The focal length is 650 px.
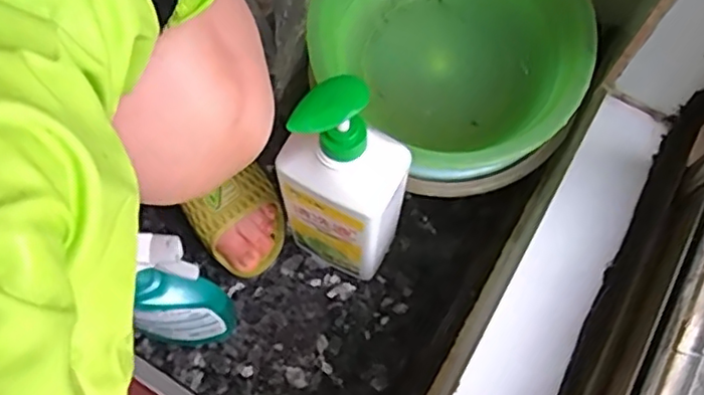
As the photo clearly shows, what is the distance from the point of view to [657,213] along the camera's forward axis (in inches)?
21.05

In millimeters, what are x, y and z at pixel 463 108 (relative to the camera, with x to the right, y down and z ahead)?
(116, -94, 674)

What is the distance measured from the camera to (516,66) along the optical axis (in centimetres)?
65.3

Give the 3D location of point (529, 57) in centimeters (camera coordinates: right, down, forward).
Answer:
(17.7, -14.0, 64.4)

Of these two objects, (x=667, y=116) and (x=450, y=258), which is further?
(x=450, y=258)

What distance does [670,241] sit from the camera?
0.51 metres

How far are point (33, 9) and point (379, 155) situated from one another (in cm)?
35.3

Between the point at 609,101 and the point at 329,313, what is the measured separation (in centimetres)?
34.9

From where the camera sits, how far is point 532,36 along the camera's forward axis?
0.64m

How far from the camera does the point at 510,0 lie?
2.161ft

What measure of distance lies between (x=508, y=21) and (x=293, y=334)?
0.39 metres

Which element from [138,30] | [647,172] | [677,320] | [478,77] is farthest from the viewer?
[478,77]

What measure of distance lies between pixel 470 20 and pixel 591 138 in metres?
0.18

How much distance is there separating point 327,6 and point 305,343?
33.8 centimetres

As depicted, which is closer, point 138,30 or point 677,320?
point 138,30

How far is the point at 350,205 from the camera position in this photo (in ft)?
1.64

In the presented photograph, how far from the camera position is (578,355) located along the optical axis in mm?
532

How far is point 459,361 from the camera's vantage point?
0.60m

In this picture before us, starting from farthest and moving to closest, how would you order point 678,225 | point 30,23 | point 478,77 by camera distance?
point 478,77
point 678,225
point 30,23

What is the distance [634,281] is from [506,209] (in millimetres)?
172

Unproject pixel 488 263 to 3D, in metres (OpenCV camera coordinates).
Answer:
(0.137, 0.066, 0.655)

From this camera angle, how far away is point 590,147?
60.0 centimetres

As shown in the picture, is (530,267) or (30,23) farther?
(530,267)
